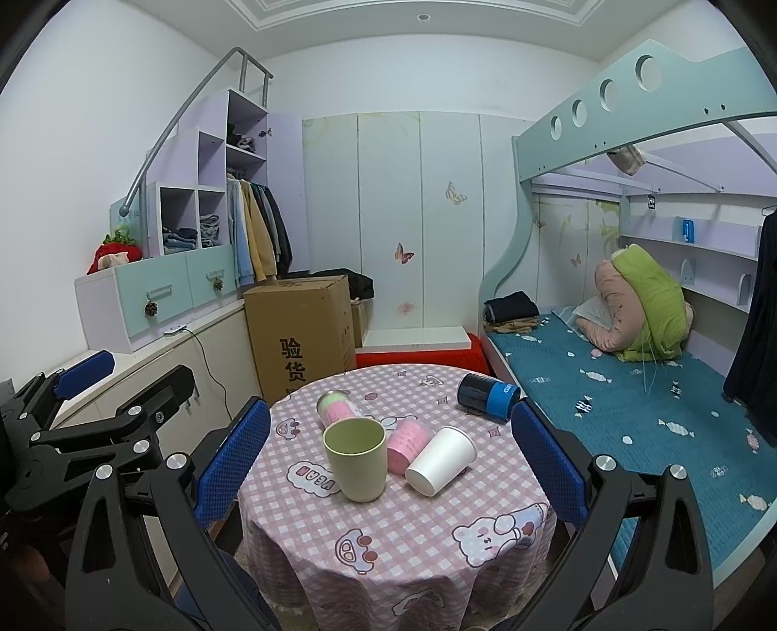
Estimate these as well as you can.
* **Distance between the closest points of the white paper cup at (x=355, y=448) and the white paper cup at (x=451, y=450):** 26 mm
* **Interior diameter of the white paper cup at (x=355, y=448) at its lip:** 71 mm
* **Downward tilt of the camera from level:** 17 deg
